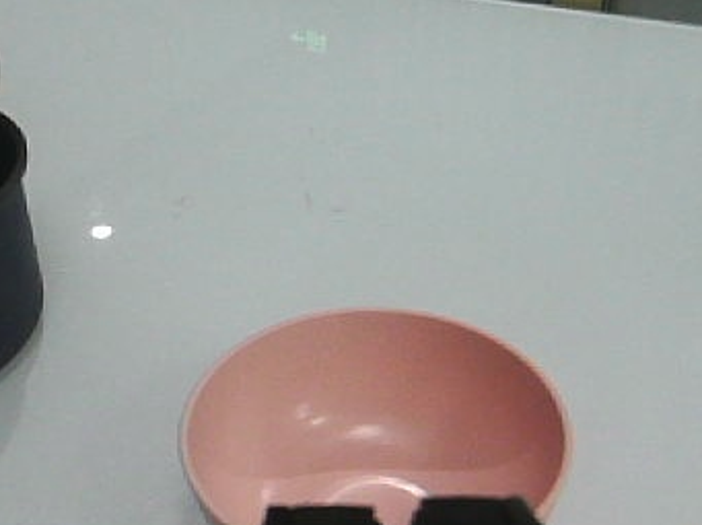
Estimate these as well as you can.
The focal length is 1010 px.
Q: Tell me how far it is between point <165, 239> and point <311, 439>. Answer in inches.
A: 7.8 inches
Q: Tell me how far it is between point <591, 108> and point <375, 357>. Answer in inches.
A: 14.1 inches
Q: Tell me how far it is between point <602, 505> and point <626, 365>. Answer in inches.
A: 3.6 inches
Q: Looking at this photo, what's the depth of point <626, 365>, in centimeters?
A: 46.4 centimeters
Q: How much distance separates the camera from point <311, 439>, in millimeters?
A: 397 millimeters
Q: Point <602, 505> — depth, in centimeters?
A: 39.3 centimeters
